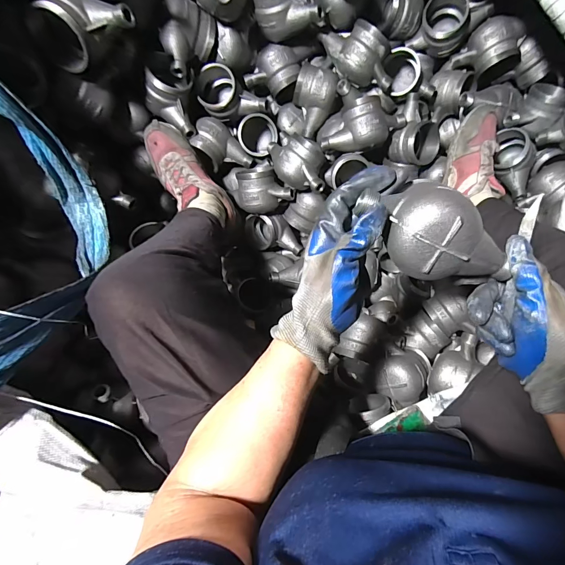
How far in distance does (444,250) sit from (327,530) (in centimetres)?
21.9

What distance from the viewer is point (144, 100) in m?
0.619

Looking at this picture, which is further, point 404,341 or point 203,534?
point 404,341

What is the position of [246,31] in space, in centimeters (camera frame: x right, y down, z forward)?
(-5.9, -43.9, 61.3)

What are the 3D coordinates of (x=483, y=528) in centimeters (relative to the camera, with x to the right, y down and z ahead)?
(11.2, 13.7, 16.7)

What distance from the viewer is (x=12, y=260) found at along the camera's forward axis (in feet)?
1.784

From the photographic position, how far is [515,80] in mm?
651

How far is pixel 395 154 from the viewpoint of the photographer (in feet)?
2.151

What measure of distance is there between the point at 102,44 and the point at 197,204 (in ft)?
0.789

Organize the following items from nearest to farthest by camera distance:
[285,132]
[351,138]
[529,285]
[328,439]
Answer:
[529,285]
[328,439]
[351,138]
[285,132]

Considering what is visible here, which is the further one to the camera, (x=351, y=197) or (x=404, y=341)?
(x=404, y=341)

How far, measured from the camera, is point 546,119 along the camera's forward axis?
1.898ft

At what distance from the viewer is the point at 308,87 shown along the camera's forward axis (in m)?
0.643

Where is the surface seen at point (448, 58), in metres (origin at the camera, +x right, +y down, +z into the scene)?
(0.336, -0.446, 0.655)

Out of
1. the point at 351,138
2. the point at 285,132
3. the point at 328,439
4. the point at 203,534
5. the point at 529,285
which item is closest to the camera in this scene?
the point at 203,534

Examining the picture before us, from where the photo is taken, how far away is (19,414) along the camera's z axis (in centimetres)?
38.9

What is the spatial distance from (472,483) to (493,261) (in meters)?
0.187

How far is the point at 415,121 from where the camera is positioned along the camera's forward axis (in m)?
0.635

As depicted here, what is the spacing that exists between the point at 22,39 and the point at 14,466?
523mm

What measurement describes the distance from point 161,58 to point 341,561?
0.719 m

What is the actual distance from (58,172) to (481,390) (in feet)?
1.977

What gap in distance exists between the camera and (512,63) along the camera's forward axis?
0.625 meters

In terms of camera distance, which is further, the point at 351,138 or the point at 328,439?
the point at 351,138
